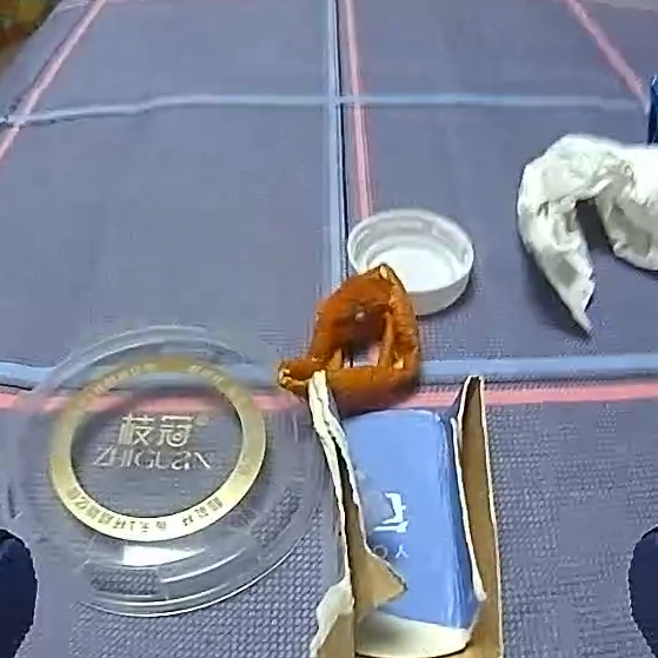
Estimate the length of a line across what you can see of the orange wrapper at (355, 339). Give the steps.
Real size ≈ 3.4 cm
Edges: (316, 315), (420, 380)
Apparent size = √((420 − 316)² + (380 − 315)²) = 123 px
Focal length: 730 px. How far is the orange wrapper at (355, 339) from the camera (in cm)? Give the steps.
Depth = focal length × real size / apparent size = 730 × 3.4 / 123 = 20.2 cm
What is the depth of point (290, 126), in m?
0.300
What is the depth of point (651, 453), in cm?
18.6
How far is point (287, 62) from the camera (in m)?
0.343
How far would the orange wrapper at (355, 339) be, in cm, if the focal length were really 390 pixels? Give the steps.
Depth = focal length × real size / apparent size = 390 × 3.4 / 123 = 10.8 cm
